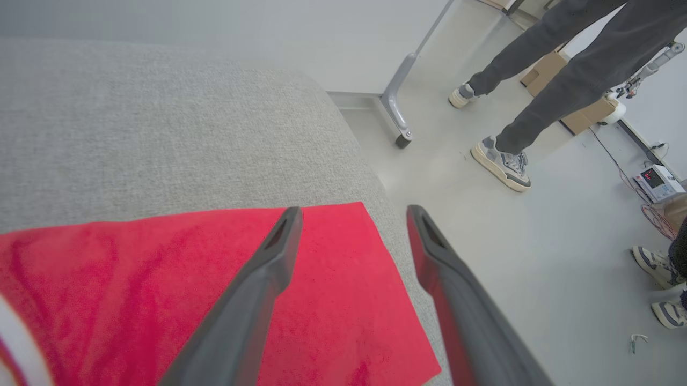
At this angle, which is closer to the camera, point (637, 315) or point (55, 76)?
point (55, 76)

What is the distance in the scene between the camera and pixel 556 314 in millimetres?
862

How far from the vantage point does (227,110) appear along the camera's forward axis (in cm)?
24.2

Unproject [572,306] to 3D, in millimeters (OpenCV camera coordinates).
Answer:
(811, 404, 913)

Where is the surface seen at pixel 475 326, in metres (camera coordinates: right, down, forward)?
(0.031, 0.032, 0.062)

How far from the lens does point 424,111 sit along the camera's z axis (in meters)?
1.229

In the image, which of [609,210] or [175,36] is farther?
[609,210]

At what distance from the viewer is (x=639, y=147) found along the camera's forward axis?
7.323ft

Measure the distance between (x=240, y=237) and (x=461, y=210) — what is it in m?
0.943

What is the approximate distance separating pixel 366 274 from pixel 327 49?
645mm

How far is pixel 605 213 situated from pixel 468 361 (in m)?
1.907

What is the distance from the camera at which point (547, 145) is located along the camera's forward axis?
1.529 m

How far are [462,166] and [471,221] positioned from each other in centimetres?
27.1

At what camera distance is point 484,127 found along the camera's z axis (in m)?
1.363

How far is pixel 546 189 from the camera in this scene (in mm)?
1260

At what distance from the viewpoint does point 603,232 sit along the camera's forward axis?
1.267m

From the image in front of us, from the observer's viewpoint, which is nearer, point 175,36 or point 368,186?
point 368,186

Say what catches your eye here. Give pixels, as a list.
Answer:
- metal leg [395, 109]
